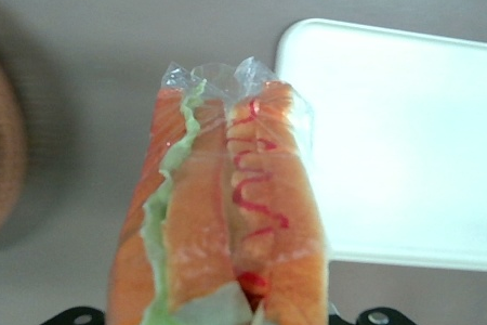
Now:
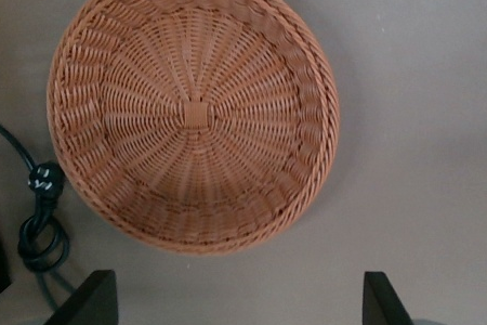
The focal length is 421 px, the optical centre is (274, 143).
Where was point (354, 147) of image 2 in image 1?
[61, 190]
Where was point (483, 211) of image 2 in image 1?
hidden
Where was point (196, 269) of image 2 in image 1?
out of view
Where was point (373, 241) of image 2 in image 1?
[74, 283]
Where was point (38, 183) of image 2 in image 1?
out of view
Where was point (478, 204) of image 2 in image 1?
hidden
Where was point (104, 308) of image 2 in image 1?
on the gripper
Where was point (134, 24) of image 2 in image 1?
out of view
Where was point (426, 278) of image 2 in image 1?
out of view
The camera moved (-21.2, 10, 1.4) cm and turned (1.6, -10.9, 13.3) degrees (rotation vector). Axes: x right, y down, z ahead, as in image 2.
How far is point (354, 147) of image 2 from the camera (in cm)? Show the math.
Match in image 1: (61, 190)
Lens distortion: small
Without the rotation = (61, 190) rotated by (-1.6, 10.9, -13.3) degrees = (169, 234)
Shift in x = 169 − 354 = -185 px
Pixels from centre = 169 − 274 = -105 px
Depth = (focal length × move right − pixels from centre × move ahead) / shift = (421 × (-21.2) − (-105) × 1.4) / (-185) = (-8925.2 − (-147)) / (-185) = -8778.2 / (-185) = 47.4 cm
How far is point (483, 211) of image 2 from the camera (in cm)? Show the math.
Match in image 1: hidden, so can't triangulate
Estimated depth ≈ 48.4 cm
